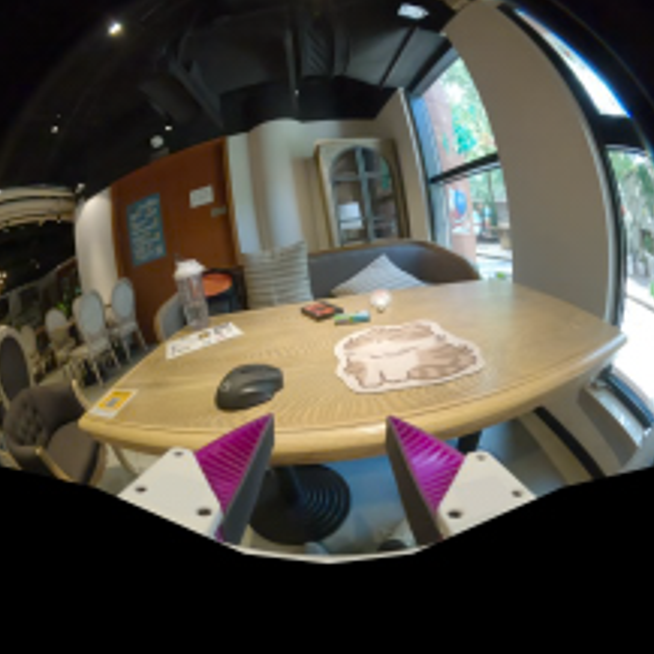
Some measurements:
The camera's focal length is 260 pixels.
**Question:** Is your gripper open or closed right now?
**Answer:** It is open.

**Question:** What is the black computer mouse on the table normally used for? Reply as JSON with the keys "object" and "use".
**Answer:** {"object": "computer mouse", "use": "moving the pointer and clicking on a computer"}

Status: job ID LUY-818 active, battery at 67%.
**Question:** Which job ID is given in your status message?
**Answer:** LUY-818

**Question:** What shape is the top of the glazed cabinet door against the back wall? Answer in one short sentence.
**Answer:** The top of the cabinet door is a rounded arch.

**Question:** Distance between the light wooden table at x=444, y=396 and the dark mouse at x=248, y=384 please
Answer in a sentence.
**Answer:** It's about 27.4 centimetres.

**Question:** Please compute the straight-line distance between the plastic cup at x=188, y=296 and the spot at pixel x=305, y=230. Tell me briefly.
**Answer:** Best guess: 238.1 centimetres.

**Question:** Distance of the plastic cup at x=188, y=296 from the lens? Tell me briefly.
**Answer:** 73.6 centimetres from the camera.

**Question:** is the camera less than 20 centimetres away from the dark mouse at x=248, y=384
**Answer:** No.

